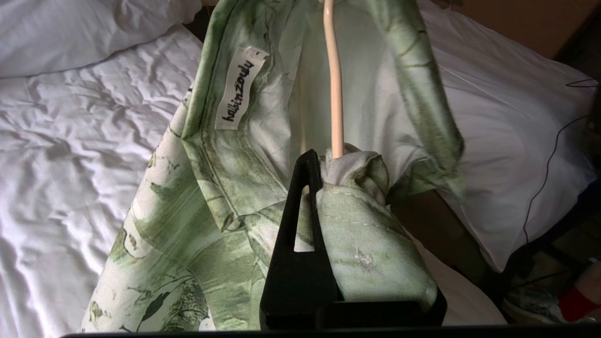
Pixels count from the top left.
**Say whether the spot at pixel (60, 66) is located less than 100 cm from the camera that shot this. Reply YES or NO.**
YES.

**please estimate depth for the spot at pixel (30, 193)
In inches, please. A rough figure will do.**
19 in or so.

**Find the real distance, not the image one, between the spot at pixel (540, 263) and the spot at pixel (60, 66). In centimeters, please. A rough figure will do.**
I'd say 183 cm.

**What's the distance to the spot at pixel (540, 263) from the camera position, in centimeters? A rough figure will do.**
About 130 cm from the camera.

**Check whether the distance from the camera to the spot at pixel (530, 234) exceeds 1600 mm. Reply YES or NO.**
NO.

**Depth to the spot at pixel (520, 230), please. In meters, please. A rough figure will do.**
I'd estimate 0.99 m.

